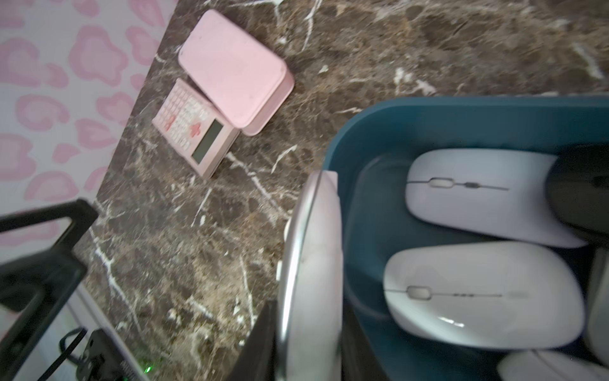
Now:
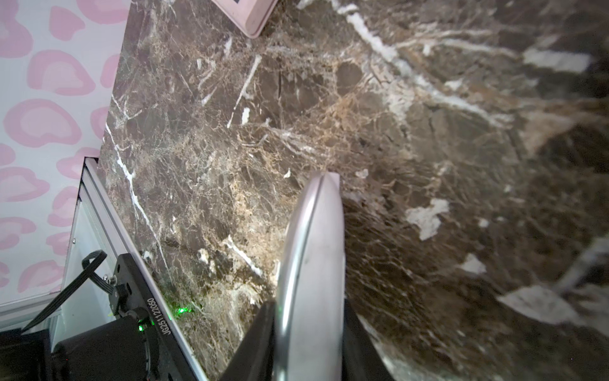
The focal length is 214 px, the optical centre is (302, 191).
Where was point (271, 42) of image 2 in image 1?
[217, 182]
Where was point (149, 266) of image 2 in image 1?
[122, 335]
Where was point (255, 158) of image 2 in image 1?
[208, 245]
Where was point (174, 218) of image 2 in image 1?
[149, 290]
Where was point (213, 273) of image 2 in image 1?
[179, 325]
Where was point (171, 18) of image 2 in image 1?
[153, 156]
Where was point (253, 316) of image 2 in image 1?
[207, 346]
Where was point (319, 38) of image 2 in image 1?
[241, 184]
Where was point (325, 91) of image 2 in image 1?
[243, 210]
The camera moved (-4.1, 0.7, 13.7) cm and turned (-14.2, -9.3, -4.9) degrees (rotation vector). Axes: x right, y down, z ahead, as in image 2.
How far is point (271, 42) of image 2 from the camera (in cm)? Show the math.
Same point in image 1: (217, 182)
Lens distortion: small, but non-square pixels can throw off triangulation
Depth ≈ 14.9 cm
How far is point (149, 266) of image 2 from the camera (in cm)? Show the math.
Same point in image 1: (122, 335)
Lens distortion: small, but non-square pixels can throw off triangulation
Depth ≈ 23.9 cm
